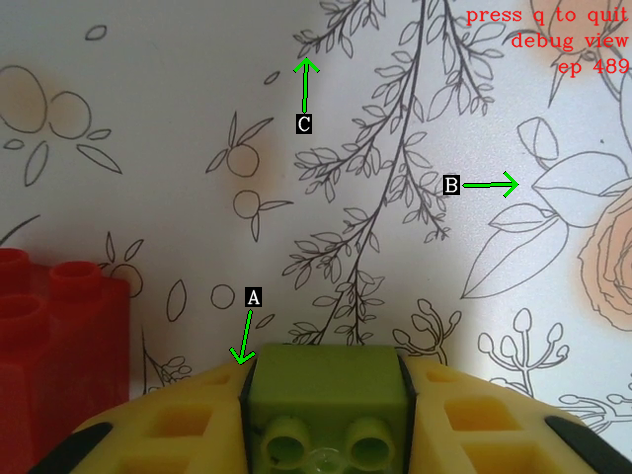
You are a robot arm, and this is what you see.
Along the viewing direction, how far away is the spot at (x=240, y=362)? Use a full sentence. The camera sees the spot at (x=240, y=362) at a depth of 8.8cm.
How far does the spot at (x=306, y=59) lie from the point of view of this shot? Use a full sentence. The spot at (x=306, y=59) has a depth from the camera of 7.2cm.
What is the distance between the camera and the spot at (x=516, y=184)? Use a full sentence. Along the camera's viewing axis, the spot at (x=516, y=184) is 7.7cm out.
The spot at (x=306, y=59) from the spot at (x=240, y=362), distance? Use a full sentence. The vector from the spot at (x=306, y=59) to the spot at (x=240, y=362) has a length of 6.6cm.
